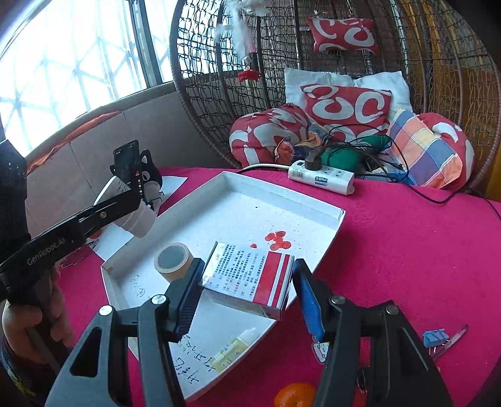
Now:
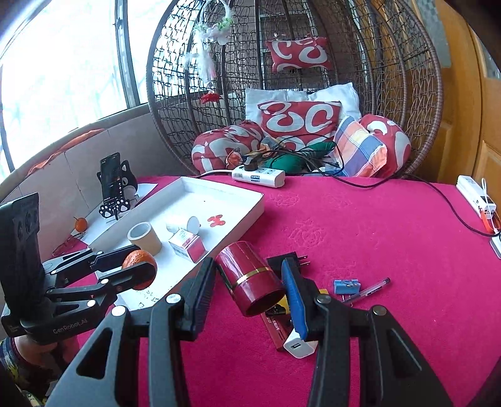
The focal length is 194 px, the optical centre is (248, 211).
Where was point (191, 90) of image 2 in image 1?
[224, 66]
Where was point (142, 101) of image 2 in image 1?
[164, 79]
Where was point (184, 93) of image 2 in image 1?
[216, 70]
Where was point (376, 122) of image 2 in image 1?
[443, 124]
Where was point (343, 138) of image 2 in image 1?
[402, 134]
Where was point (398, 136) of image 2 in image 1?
[467, 146]
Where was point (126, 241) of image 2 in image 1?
[149, 261]
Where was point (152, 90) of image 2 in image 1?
[178, 64]
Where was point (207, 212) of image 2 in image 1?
[263, 225]
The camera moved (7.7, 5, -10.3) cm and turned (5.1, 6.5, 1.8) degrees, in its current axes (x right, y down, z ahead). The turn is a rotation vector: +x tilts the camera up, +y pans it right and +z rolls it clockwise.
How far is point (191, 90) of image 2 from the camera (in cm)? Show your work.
In image 1: (224, 66)
Lens distortion: too large to triangulate
Depth by eye: about 69.8 cm
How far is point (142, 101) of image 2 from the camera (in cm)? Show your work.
In image 1: (164, 79)
Lens distortion: too large to triangulate
Depth by eye: about 73.0 cm
